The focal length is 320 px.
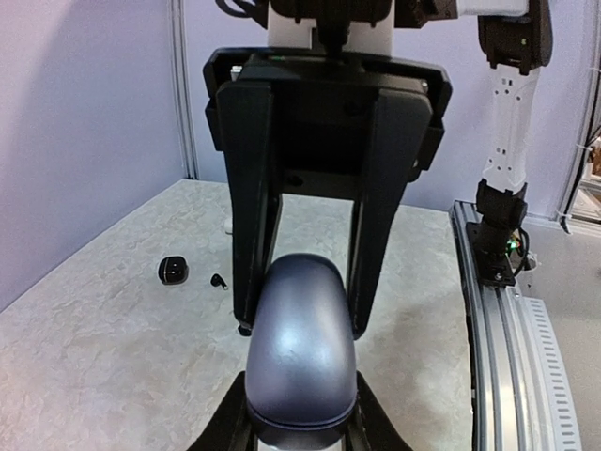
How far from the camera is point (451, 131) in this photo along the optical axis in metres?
0.646

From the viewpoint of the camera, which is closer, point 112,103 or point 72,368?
point 72,368

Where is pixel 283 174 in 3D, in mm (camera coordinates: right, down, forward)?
(-7, -21, 142)

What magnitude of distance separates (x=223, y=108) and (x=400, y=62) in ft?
0.229

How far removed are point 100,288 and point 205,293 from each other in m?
0.185

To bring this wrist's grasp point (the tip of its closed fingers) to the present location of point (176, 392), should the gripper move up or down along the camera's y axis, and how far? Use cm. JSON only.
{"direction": "down", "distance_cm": 13.8}

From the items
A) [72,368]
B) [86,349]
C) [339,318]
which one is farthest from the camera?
[86,349]

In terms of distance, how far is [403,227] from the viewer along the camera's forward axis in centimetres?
61.0

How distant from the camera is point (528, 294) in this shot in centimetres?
41.6

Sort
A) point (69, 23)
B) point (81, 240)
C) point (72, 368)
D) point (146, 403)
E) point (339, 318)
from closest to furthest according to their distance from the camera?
point (339, 318) → point (146, 403) → point (72, 368) → point (69, 23) → point (81, 240)

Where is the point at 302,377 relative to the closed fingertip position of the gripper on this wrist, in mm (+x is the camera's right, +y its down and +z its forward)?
(1, -19, -29)

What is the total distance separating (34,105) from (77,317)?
37.7 centimetres

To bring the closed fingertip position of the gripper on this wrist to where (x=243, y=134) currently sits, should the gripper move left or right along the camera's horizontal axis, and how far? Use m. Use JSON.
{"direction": "left", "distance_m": 0.017}

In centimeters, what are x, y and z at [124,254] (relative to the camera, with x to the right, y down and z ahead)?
(-32.4, 6.2, 53.6)

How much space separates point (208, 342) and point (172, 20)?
2.592 feet

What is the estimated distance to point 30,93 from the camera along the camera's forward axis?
0.396 m

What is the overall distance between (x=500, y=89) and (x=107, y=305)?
644 millimetres

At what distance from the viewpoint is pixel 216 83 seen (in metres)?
0.116

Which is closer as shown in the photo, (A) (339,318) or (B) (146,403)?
(A) (339,318)

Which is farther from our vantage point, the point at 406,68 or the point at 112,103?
the point at 112,103

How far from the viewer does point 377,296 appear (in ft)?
1.456

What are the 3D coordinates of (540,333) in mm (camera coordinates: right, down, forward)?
(344, 159, 345)

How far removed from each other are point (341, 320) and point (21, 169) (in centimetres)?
60.8

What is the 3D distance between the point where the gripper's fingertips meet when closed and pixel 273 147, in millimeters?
81

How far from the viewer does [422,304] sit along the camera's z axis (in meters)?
0.422

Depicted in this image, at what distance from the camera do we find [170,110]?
785 millimetres

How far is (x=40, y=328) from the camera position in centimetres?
35.9
